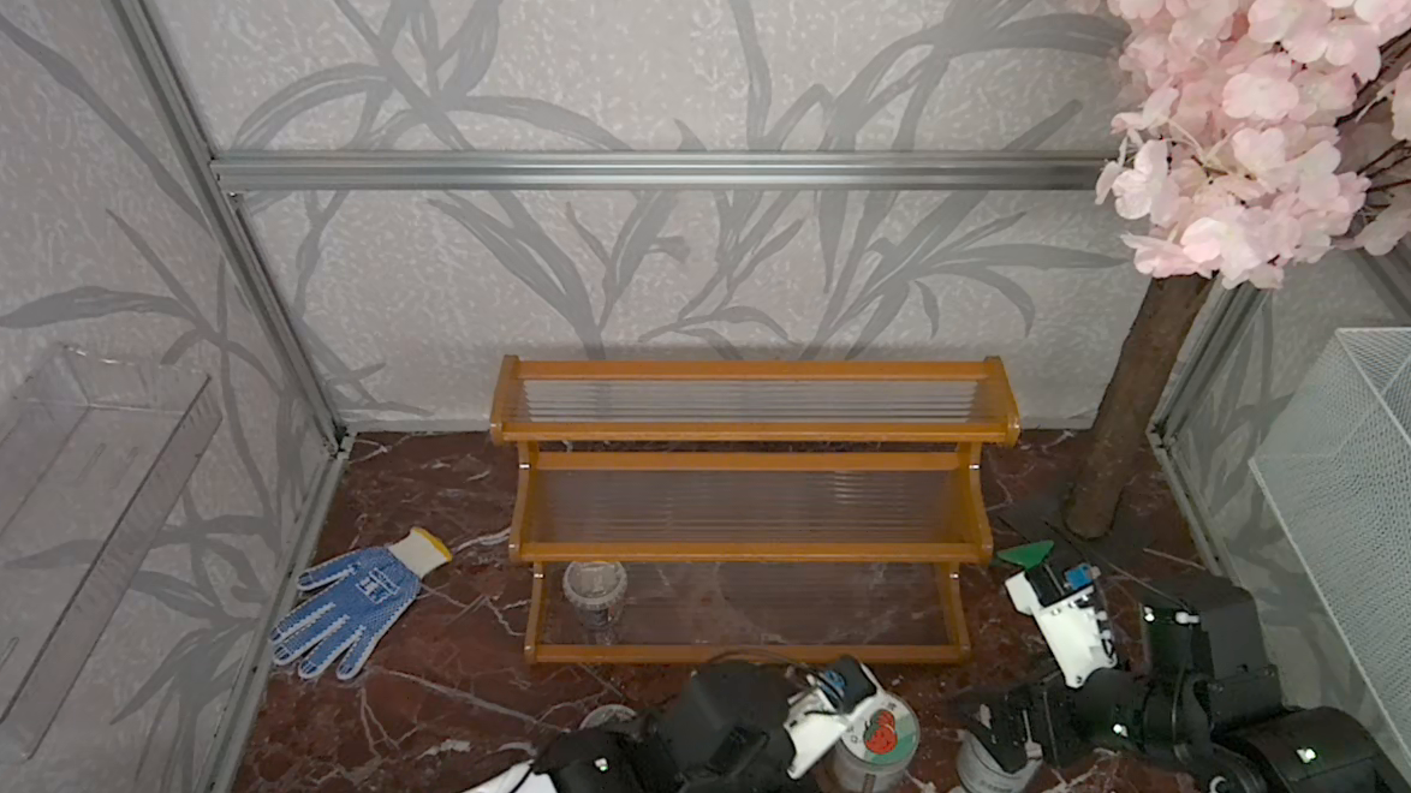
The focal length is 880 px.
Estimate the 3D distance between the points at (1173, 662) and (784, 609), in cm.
52.5
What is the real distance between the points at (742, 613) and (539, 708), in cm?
25.5
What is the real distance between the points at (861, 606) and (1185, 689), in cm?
51.8
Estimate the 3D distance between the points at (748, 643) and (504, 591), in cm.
30.0
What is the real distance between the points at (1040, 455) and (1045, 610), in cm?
60.6
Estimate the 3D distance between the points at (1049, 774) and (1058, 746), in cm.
32.4
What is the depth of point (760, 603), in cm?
105.8
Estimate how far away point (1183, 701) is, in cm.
54.7
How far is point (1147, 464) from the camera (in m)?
1.203
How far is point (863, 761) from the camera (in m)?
0.836
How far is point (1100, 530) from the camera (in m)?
1.101
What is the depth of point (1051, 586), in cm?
64.1
